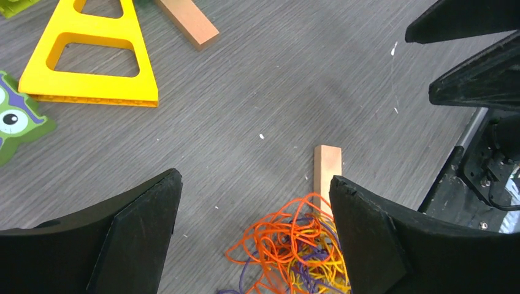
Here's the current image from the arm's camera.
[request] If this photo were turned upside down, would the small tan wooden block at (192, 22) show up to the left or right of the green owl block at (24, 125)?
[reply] Left.
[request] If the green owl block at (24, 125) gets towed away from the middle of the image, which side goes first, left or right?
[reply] Left.
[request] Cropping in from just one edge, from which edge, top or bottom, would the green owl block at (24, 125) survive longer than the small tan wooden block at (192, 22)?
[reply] Top.
